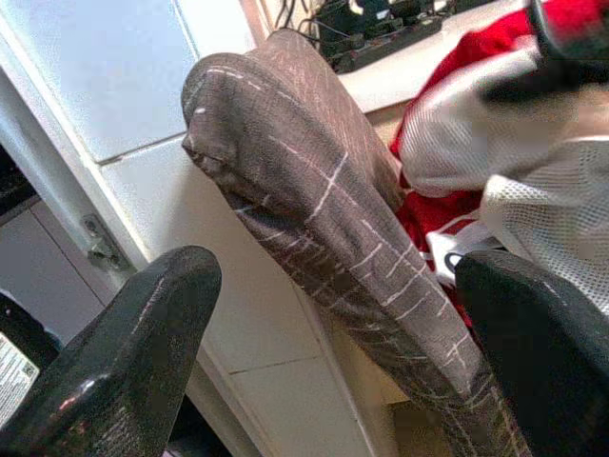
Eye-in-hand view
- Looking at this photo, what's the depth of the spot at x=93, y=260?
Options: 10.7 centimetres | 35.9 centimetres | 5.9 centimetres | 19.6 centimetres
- 35.9 centimetres
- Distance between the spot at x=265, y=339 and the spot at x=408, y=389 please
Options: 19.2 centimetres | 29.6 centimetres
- 19.2 centimetres
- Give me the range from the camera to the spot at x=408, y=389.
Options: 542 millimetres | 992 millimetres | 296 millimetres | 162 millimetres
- 296 millimetres
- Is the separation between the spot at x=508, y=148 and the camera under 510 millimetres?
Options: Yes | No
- Yes
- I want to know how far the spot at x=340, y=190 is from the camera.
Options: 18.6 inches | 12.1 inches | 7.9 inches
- 7.9 inches
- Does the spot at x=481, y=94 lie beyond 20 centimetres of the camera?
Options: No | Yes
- Yes
